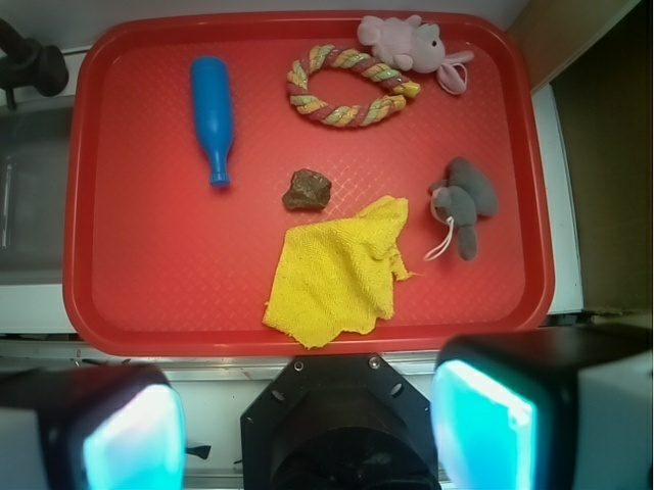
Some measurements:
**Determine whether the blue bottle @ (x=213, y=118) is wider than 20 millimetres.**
yes

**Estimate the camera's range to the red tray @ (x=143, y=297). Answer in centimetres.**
28.8 centimetres or so.

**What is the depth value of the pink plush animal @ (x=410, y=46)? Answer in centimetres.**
29.7 centimetres, roughly.

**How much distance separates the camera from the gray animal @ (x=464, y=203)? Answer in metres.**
Depth: 0.265 metres.

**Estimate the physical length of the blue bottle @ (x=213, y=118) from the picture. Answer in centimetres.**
Roughly 11.3 centimetres at its longest.

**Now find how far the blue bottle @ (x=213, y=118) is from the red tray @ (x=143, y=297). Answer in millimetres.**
It comes to 164 millimetres.

